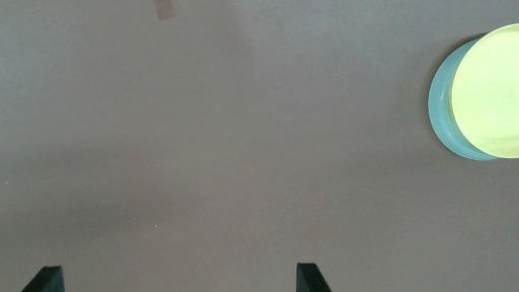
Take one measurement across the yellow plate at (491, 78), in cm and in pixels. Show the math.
Real size ≈ 16.9 cm
Edges: (489, 32), (489, 153)
Apparent size = 153 - 32 = 121 px
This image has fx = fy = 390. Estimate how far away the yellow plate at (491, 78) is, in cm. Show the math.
Depth = focal length * real size / apparent size = 390 * 16.9 / 121 = 54.5 cm
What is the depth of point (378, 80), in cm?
56.6
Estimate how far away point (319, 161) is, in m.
0.581
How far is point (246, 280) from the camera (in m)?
0.607
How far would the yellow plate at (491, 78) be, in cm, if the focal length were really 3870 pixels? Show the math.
Depth = focal length * real size / apparent size = 3870 * 16.9 / 121 = 540.5 cm
